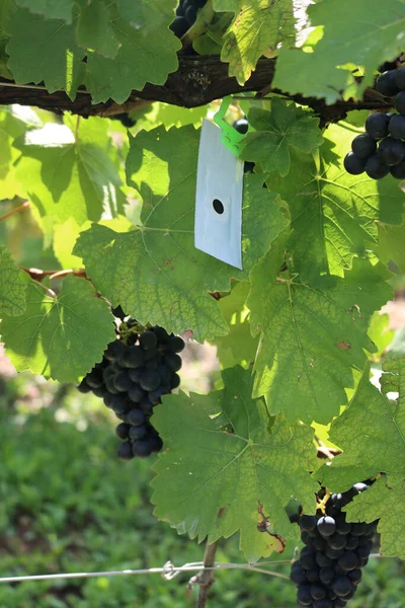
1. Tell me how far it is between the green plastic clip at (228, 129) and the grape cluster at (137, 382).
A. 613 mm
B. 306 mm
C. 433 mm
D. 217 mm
D. 217 mm
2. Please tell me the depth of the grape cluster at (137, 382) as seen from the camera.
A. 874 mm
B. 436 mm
A. 874 mm
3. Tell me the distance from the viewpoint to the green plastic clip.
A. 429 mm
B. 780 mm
B. 780 mm
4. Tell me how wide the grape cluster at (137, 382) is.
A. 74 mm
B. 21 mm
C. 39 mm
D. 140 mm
A. 74 mm
